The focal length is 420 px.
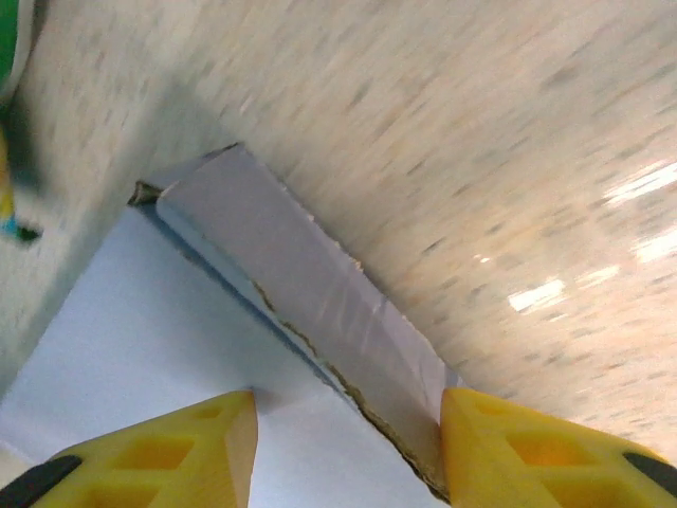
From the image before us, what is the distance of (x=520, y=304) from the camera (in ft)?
0.39

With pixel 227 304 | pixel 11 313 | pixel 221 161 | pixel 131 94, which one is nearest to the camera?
pixel 227 304

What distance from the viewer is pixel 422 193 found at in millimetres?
113

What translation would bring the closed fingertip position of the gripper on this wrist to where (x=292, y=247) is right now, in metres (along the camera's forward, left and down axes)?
(0.010, 0.013, -0.037)

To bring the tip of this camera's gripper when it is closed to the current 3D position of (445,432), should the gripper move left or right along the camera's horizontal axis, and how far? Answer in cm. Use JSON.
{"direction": "right", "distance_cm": 2.1}

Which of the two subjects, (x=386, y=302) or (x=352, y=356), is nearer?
(x=352, y=356)

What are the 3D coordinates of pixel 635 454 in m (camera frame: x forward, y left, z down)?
(0.062, -0.045, 0.030)

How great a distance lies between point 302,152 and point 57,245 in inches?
4.72

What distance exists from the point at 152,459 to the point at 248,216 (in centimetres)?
5.3

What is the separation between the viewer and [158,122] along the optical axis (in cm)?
12.8

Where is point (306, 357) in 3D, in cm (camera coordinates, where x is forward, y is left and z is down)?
(8.3, 0.7, 2.0)

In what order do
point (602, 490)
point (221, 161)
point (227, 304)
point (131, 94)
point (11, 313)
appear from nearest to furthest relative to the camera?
point (602, 490), point (227, 304), point (221, 161), point (131, 94), point (11, 313)

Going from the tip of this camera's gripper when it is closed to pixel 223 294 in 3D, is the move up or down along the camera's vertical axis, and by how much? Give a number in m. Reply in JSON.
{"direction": "up", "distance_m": 0.027}

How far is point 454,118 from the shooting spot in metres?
0.10

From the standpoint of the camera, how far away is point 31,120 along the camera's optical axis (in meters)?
0.14

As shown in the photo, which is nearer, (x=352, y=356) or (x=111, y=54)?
(x=352, y=356)

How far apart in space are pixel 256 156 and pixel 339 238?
0.04 m

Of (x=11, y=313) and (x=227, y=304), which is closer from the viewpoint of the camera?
(x=227, y=304)

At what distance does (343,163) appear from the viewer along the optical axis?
116 millimetres

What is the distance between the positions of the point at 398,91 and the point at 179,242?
6.4 centimetres

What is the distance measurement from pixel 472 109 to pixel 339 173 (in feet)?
0.13

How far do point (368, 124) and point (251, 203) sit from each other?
0.122ft

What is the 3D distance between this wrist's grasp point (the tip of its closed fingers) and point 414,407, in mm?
17

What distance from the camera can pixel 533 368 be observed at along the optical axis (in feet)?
0.42

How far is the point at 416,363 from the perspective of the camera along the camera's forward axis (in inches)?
4.57

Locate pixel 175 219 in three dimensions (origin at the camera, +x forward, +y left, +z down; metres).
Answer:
(0.077, 0.031, -0.007)

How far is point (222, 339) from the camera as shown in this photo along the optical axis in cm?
8.9
